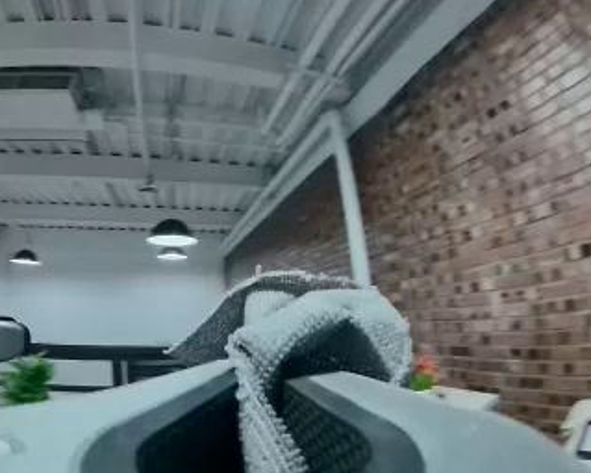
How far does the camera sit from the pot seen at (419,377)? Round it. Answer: 40 in.
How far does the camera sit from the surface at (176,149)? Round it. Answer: 118 in.
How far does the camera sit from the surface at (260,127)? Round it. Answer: 96 in.
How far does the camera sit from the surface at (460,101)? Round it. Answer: 57 in.
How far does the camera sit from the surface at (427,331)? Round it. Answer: 70 in.
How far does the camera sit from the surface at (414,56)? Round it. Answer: 62 in.
